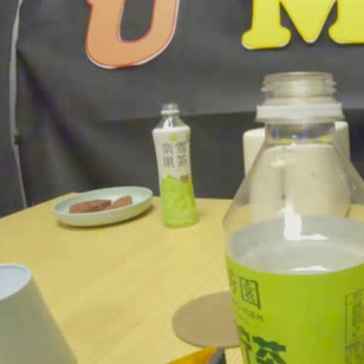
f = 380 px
- Can you tell if the surface at (207, 286) is closer to the camera than the small capped green-label bottle at (174, 180)? (Y/N)
- Y
- Can you tell if the surface at (126, 362) is closer to the camera than the round brown coaster at (207, 319)? (Y/N)
- Y
- Can you tell if the surface at (88, 311) is closer to the camera than the surface at (267, 299)? (Y/N)
- N
- Can you tell if the surface at (207, 53) is closer to the camera than the surface at (326, 11)? (Y/N)
- N
